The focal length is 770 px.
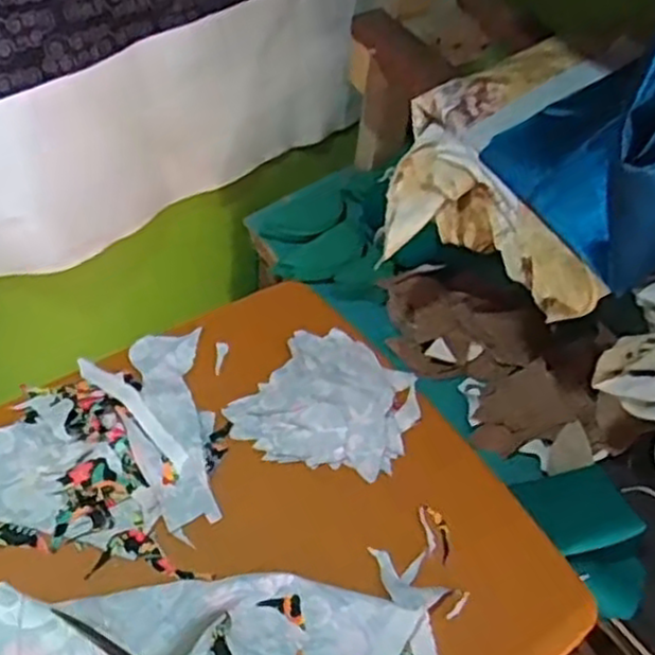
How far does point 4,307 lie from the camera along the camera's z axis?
40.12 inches

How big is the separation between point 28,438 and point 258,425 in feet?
0.706

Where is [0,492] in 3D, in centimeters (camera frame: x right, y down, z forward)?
(-29.2, 14.8, 65.9)

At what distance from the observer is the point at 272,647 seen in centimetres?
60.0

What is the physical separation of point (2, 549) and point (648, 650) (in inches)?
24.57

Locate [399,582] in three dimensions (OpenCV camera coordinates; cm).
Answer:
(6.1, 22.0, 64.1)

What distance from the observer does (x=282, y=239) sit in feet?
3.407

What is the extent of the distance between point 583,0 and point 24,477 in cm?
80.3

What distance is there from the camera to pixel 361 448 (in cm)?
72.9

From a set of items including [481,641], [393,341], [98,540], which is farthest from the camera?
[393,341]

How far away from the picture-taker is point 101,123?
0.883 m

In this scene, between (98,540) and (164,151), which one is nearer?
(98,540)

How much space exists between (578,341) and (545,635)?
1.226ft

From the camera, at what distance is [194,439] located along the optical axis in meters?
0.719

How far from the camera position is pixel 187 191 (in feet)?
3.404

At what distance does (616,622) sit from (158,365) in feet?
1.741

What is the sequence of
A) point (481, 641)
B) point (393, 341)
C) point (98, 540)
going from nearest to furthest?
point (98, 540) < point (481, 641) < point (393, 341)

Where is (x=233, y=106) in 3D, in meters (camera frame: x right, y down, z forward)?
(-0.120, -0.266, 1.009)

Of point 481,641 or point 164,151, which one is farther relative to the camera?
point 164,151

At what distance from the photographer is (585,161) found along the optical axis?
689mm

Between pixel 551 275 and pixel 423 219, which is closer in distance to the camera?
pixel 551 275

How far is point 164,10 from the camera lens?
0.857 meters

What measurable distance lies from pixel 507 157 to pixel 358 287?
0.315 metres
